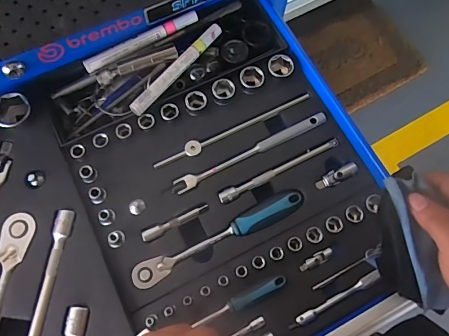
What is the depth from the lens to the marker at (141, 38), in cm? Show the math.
Edges: (85, 68), (196, 14)
Real span across the view ~ 14.3 cm
Span in pixels = sqrt((196 - 85)**2 + (68 - 14)**2) = 123 px
Focal length ~ 390 px
Distance = focal length * real span / span in pixels = 390 * 14.3 / 123 = 45.3 cm
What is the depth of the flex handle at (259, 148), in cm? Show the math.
Edges: (172, 190), (324, 114)
Real span across the view ~ 18.6 cm
Span in pixels = sqrt((324 - 172)**2 + (190 - 114)**2) = 170 px
Distance = focal length * real span / span in pixels = 390 * 18.6 / 170 = 42.7 cm
